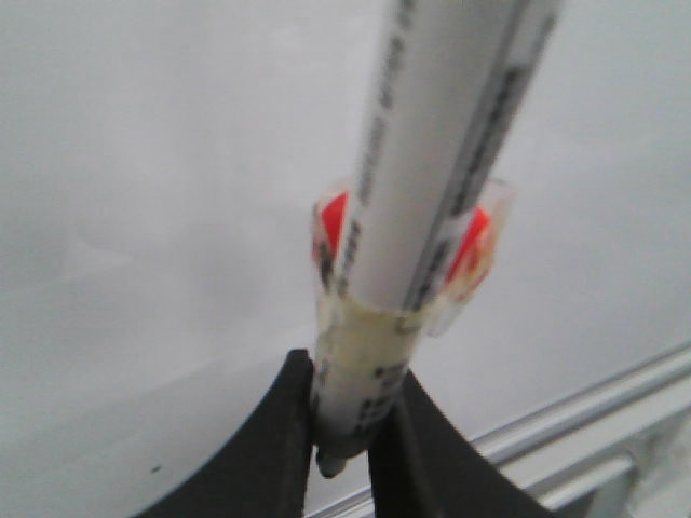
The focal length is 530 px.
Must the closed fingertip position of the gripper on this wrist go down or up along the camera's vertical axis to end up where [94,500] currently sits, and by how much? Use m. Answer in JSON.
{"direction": "down", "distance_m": 0.036}

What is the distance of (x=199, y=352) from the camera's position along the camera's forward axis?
0.429ft

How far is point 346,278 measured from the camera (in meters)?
0.07

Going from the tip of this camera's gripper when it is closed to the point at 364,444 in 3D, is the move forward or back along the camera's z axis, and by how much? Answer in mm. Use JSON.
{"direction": "back", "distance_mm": 27}

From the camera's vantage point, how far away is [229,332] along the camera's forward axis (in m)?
0.13

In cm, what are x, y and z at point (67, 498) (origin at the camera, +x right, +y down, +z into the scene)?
(-7.1, 6.7, 13.7)

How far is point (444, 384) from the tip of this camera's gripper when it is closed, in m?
0.08

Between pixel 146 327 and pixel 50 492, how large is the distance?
0.05 m

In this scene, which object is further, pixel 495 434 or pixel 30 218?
pixel 495 434

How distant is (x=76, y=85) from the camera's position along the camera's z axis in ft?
0.29

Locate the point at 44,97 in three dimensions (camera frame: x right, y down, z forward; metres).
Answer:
(-0.048, -0.022, 0.086)

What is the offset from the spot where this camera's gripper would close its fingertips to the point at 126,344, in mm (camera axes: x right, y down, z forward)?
(-49, -9, 3)

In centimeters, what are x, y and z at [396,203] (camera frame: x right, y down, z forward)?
(0.5, -0.4, 5.6)

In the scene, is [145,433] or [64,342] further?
[145,433]

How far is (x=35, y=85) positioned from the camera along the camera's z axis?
0.09m

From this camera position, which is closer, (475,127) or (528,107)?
(475,127)

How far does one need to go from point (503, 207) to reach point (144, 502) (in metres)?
0.13

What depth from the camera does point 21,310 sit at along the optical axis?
104 mm

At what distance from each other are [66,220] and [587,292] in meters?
0.18

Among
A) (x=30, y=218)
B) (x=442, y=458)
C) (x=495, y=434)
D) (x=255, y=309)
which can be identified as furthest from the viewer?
(x=495, y=434)

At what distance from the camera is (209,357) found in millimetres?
133

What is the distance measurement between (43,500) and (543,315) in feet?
0.54

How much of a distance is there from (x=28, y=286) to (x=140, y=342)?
0.091 ft

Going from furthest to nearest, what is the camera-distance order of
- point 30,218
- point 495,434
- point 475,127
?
1. point 495,434
2. point 30,218
3. point 475,127

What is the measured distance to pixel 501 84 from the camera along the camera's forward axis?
1.77 inches

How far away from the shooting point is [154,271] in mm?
112

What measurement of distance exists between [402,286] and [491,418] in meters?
0.18
